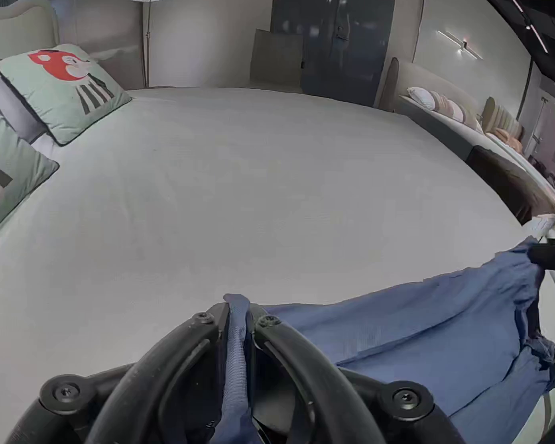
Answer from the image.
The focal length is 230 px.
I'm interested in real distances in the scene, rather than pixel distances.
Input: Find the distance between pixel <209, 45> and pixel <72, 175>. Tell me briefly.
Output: Close to 2288 millimetres.
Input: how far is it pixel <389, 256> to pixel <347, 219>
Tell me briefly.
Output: Around 88 millimetres, point to point.
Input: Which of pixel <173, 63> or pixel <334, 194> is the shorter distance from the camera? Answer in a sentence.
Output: Pixel <334, 194> is the nearer one.
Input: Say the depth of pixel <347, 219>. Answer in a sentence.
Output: It's 353 millimetres away.
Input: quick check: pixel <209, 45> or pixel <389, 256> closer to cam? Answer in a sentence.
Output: Pixel <389, 256> is nearer.
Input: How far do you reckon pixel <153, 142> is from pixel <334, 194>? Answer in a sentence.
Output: My estimate is 411 millimetres.
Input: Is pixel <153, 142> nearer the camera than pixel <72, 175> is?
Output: no
